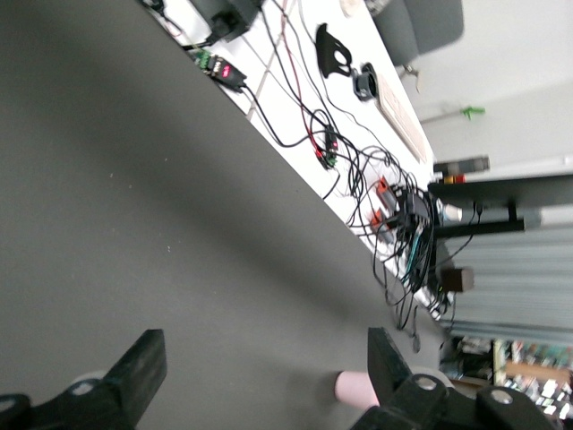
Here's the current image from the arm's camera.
1. Looking at this photo, what's the depth of the grey chair located at (421, 27)?
A: 72 inches
B: 157 inches
C: 48 inches
D: 106 inches
A
2. i need the depth for the white bench located at (274, 113)
A: 25 inches
B: 53 inches
C: 114 inches
A
3. Depth reading at the spot at pixel (62, 223)?
A: 21 inches
B: 8 inches
C: 13 inches
D: 5 inches
C
4. What depth would a depth sensor at the camera report for the spot at pixel (370, 295)?
A: 18 inches
B: 63 inches
C: 34 inches
C
